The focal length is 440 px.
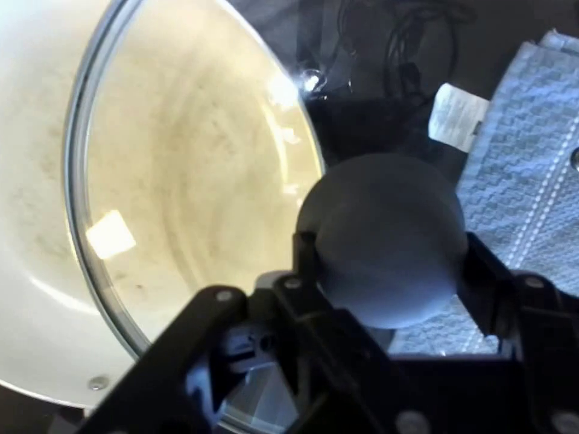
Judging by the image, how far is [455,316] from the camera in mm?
325

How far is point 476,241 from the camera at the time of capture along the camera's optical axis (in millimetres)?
153

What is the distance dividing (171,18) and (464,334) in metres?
0.297

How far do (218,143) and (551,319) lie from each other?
234 mm

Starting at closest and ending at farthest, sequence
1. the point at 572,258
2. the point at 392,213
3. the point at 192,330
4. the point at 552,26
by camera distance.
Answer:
the point at 192,330 < the point at 392,213 < the point at 552,26 < the point at 572,258

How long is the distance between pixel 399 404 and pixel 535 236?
280mm

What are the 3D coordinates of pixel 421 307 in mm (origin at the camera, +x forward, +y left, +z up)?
(148, -45, -31)

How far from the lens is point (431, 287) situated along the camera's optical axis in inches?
5.73

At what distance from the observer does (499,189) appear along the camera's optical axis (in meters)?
0.297

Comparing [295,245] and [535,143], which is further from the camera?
[535,143]

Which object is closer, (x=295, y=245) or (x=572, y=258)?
(x=295, y=245)

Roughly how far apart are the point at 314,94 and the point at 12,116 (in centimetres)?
19.6

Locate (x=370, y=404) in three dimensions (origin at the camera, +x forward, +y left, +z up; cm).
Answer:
(7.3, -1.3, -3.1)

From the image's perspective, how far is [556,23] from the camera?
27.2 cm

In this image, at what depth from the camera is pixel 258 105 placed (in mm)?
281

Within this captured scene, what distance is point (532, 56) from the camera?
0.275 m

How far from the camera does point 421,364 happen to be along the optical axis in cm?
9.4

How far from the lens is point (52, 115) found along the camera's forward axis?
0.295 m

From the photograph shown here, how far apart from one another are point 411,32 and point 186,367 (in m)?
0.257

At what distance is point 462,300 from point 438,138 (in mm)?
166

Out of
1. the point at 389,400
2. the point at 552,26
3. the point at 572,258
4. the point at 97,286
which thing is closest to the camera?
the point at 389,400

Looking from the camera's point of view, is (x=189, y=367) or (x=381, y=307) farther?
(x=381, y=307)

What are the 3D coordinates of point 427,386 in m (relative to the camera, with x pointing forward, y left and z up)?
(0.087, -0.028, -0.034)
